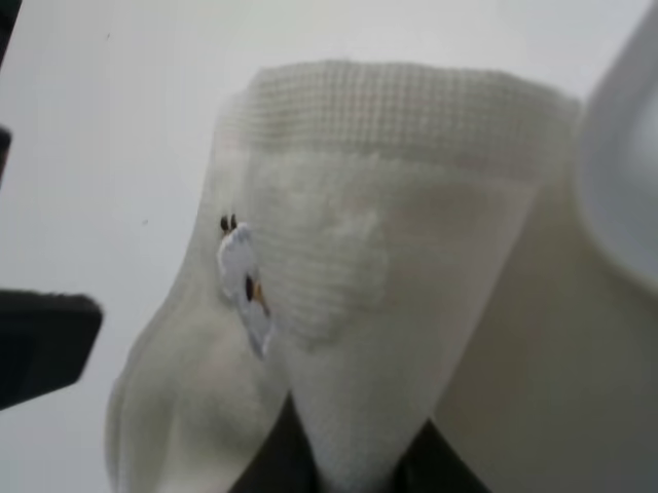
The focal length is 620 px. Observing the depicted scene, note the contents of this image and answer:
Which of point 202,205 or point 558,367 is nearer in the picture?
point 558,367

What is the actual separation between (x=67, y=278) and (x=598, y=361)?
0.269 metres

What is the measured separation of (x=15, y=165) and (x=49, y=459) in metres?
0.171

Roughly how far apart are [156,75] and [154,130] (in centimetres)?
2.5

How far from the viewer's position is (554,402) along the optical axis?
16.4cm

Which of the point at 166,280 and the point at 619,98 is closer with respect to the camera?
the point at 619,98

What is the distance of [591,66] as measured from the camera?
159mm

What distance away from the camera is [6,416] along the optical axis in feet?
1.211

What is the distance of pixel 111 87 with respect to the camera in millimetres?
310

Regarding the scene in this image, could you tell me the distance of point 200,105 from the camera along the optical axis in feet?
0.872

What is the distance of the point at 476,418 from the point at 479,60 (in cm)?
10.2

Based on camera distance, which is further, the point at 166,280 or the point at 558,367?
the point at 166,280

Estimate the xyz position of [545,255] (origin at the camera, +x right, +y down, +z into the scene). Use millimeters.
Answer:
(56, 2, 166)

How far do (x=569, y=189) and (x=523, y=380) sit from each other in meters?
0.052

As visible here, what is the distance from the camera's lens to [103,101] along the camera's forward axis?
1.031 feet

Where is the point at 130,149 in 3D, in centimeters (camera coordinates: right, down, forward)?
(-9.6, -4.7, 29.9)

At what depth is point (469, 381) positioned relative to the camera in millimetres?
179

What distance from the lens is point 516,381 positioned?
0.171 metres

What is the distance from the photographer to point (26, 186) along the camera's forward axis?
0.365 meters

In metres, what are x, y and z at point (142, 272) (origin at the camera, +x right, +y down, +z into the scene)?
(-0.087, 0.011, 0.289)
